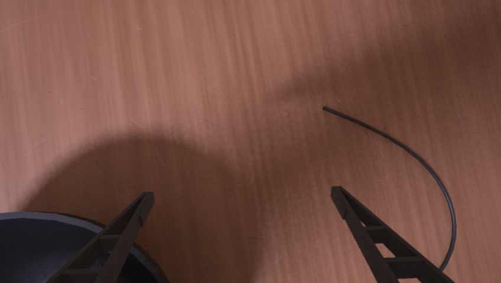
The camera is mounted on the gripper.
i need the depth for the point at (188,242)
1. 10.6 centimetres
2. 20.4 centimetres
2
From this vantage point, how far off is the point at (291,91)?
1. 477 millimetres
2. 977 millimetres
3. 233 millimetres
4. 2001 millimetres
3
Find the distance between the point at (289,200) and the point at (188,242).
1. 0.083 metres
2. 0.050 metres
1
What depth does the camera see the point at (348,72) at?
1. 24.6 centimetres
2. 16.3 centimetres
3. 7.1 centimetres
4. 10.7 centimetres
1
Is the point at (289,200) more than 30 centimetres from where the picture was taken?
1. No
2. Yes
1
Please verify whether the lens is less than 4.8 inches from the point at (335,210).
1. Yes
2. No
2
